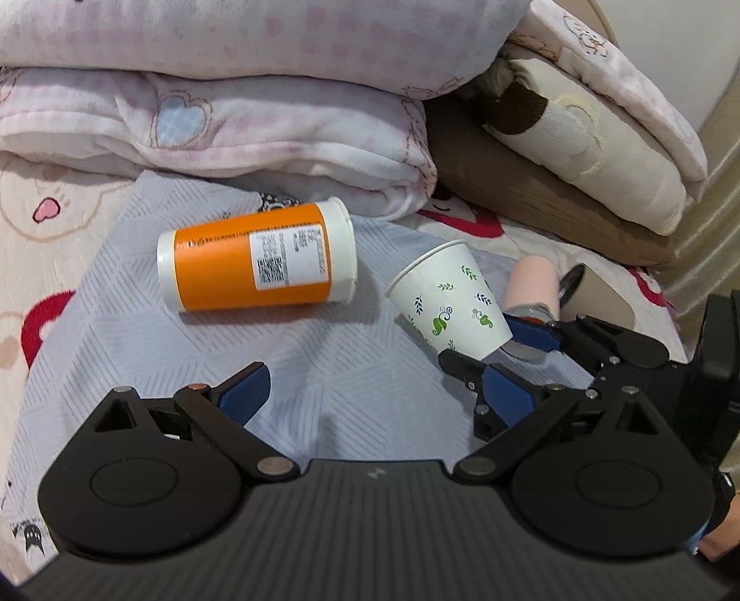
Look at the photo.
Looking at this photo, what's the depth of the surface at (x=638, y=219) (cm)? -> From the viewpoint of this photo, the surface at (x=638, y=219) is 50.6 centimetres away.
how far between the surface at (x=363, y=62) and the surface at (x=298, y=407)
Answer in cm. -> The vector from the surface at (x=363, y=62) to the surface at (x=298, y=407) has a length of 28.4 centimetres.
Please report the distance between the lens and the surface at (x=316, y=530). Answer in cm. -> Measured from the camera, the surface at (x=316, y=530) is 4.4 centimetres away.
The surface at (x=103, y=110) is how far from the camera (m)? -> Relative to the camera, the surface at (x=103, y=110) sits at a depth of 0.232 metres.
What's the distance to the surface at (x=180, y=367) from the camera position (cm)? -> The depth of the surface at (x=180, y=367) is 21.0 centimetres.
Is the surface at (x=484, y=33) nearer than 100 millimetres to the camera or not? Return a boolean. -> False
